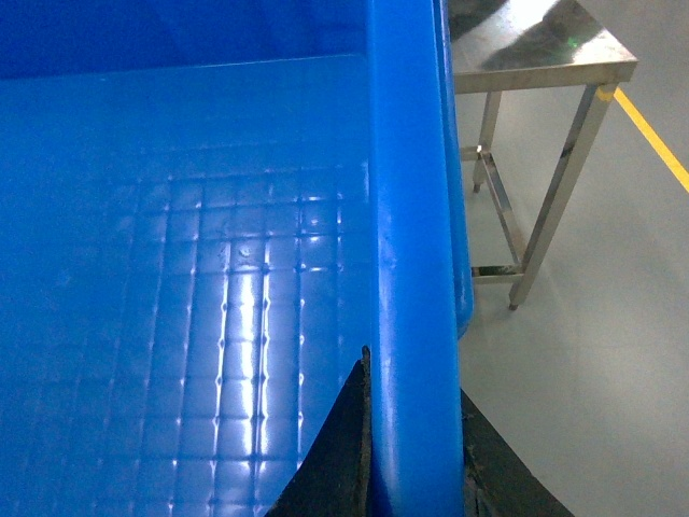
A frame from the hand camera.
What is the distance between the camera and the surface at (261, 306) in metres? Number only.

0.247

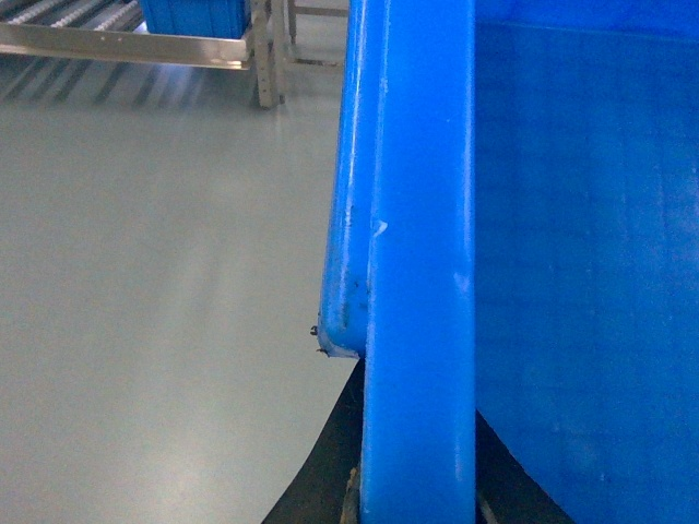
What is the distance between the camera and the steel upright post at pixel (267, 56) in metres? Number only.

1.641

